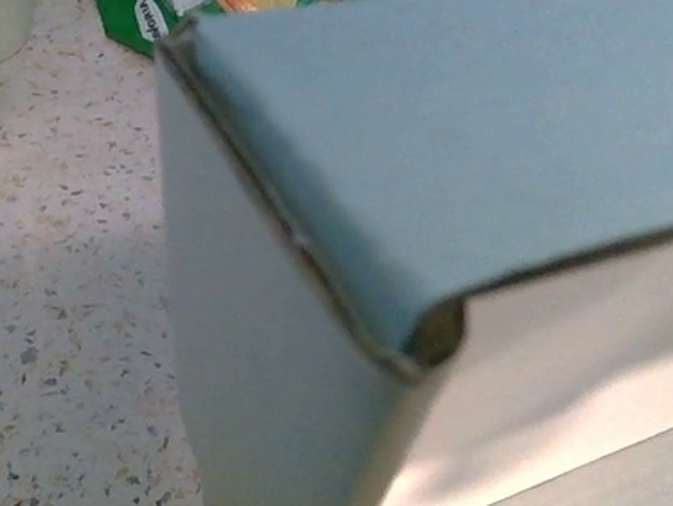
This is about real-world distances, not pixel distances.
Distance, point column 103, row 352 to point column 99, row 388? roughly 1.1 cm
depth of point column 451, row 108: roughly 5.6 cm
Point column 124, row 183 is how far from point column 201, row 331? roughly 15.3 cm
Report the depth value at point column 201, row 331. roughly 7.0 cm
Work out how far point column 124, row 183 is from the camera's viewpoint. roughly 21.1 cm
